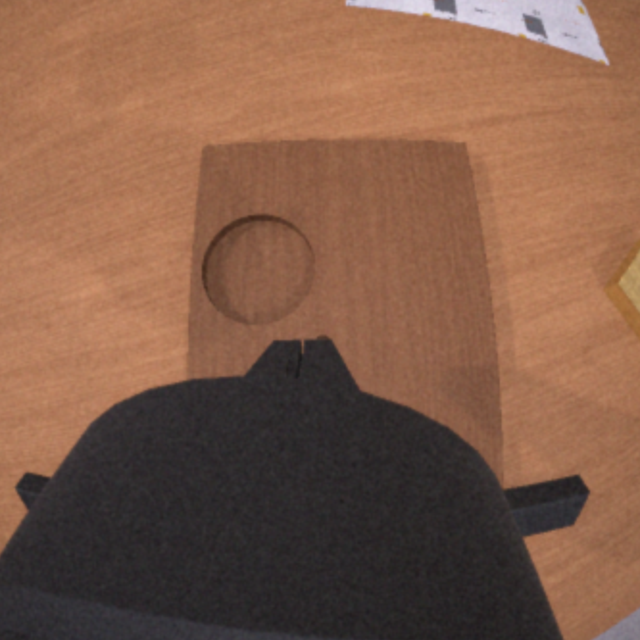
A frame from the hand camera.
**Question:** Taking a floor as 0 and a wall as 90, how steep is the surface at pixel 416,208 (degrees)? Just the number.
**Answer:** 0

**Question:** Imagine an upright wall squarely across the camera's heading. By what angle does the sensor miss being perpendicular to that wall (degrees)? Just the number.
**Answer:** 10

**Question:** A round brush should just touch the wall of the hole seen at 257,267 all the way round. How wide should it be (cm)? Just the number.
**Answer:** 5.2

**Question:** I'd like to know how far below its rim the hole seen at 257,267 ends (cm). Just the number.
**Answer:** 0.8

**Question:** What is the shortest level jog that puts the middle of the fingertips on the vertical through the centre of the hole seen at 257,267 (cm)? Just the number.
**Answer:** 4.8

